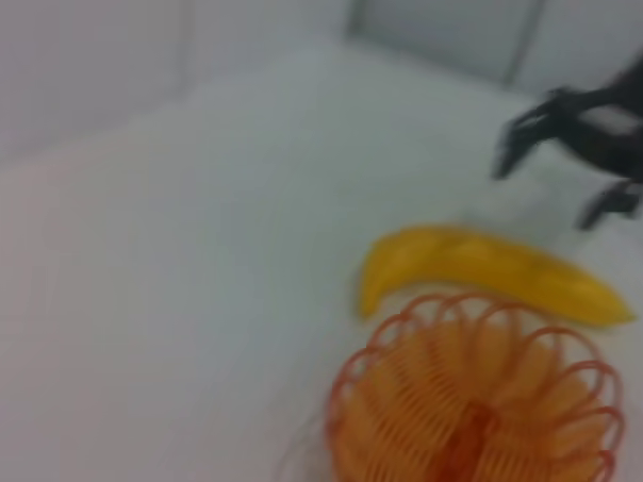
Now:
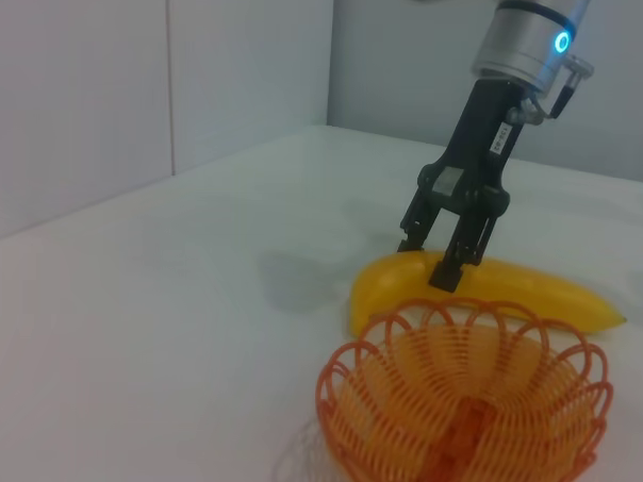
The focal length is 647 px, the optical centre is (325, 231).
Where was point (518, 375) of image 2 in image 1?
[526, 381]
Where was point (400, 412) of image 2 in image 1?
[405, 418]
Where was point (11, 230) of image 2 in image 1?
[7, 164]
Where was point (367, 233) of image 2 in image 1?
[378, 190]
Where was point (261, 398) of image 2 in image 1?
[264, 386]
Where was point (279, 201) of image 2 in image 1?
[288, 144]
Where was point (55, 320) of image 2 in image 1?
[55, 279]
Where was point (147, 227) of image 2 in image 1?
[150, 168]
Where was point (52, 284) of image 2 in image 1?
[52, 234]
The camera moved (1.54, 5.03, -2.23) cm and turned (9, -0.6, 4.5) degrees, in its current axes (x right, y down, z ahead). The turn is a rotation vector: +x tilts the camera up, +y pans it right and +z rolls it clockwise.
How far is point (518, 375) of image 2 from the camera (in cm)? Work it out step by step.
In image 1: (526, 381)
Lens distortion: small
Without the rotation = (526, 381) rotated by (-9, 0.6, -4.5) degrees = (559, 476)
Disparity in y = 476 - 375 = 101 px
Pixels from centre = 476 - 231 = 245 px
Depth = (focal length × move down - pixels from centre × move ahead) / disparity = (647 × 5.03 - 245 × (-2.23)) / 101 = (3254.41 - (-546.35)) / 101 = 3800.76 / 101 = 37.6 cm
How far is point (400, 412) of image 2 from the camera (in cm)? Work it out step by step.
In image 1: (405, 418)
Lens distortion: small
Without the rotation = (405, 418) rotated by (-9, 0.6, -4.5) degrees = (436, 527)
Disparity in y = 527 - 412 = 115 px
Pixels from centre = 527 - 231 = 296 px
Depth = (focal length × move down - pixels from centre × move ahead) / disparity = (647 × 5.03 - 296 × (-2.23)) / 115 = (3254.41 - (-660.08)) / 115 = 3914.49 / 115 = 34.0 cm
